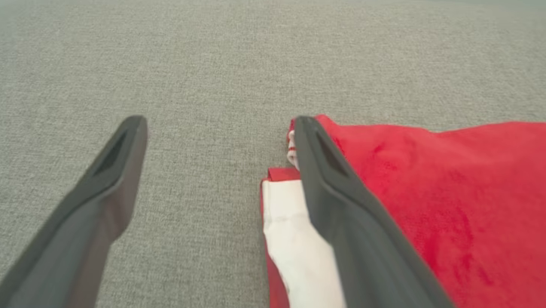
**Can you tell me which is farther away, the surface at (355, 269) or the surface at (476, 191)?**
surface at (476, 191)

**does the surface at (79, 161) exceed 500 millimeters in distance from the camera**
no

**Need to know the nearer one: the surface at (501, 258) or the surface at (309, 38).**
surface at (501, 258)

**So how far away from us is the surface at (57, 183) in this picture? Measure in mm. Number only.**
200

